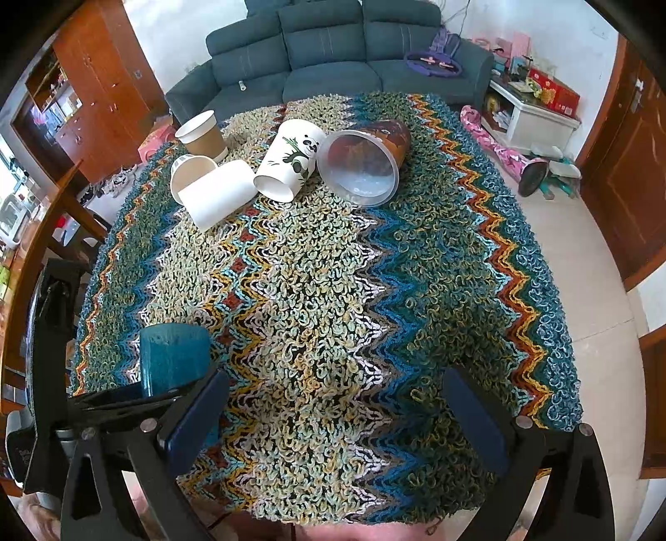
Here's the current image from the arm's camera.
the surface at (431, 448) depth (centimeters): 16.3
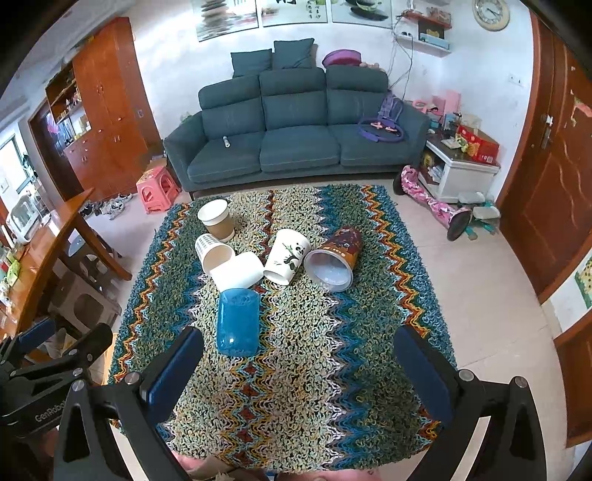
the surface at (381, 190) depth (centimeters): 60.3
